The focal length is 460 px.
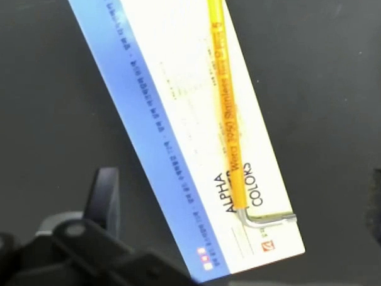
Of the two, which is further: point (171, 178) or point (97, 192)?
point (171, 178)

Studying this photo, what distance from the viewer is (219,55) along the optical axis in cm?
24.0

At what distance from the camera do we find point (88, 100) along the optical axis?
0.963 ft

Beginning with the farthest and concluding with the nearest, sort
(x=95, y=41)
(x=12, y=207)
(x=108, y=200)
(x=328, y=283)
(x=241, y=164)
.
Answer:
(x=328, y=283) → (x=12, y=207) → (x=241, y=164) → (x=95, y=41) → (x=108, y=200)

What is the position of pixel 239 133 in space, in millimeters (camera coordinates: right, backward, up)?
(27, -262, 6)

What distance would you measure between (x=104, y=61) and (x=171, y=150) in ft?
0.21

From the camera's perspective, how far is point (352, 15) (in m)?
0.28

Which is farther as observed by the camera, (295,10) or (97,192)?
(295,10)

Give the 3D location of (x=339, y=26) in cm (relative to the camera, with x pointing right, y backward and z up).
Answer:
(8.9, -28.3, 7.0)

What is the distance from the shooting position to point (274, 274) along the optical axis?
1.170 feet

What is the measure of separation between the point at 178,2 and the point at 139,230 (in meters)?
0.17

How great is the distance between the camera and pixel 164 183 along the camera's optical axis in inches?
10.86

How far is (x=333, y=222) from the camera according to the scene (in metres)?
0.34

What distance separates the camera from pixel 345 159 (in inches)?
12.57

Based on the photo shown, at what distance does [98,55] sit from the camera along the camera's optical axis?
24.2 cm

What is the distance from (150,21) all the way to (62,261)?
0.16m

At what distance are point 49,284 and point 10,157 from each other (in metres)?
0.22

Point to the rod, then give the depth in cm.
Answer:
[223,85], 24.6 cm
